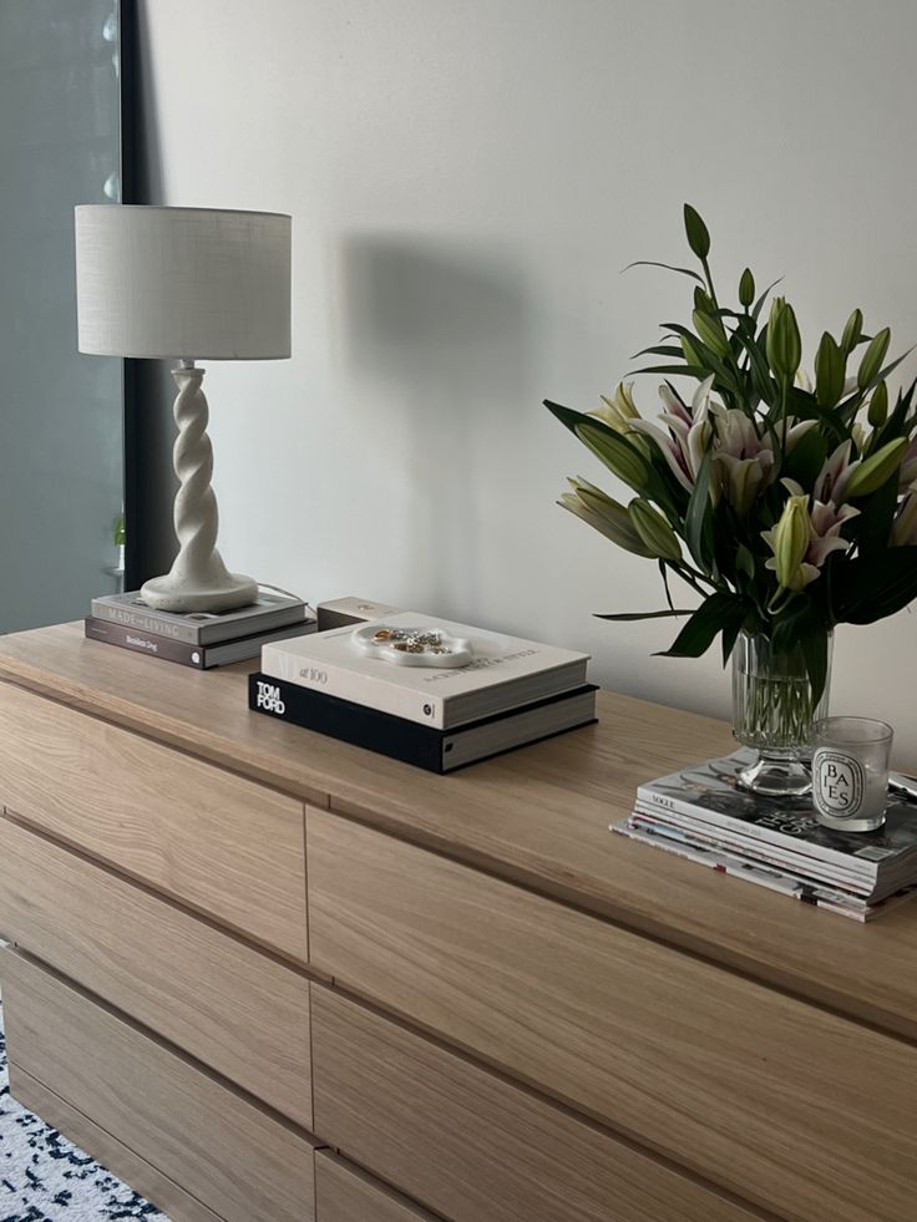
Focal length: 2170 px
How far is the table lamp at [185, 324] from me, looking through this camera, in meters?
2.906

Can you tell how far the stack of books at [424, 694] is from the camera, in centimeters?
255.2

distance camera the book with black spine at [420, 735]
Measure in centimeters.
254.5

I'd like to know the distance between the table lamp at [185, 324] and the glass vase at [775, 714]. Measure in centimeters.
102.0

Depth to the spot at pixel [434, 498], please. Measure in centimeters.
310.9

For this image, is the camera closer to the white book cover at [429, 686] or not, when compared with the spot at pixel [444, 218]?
Yes

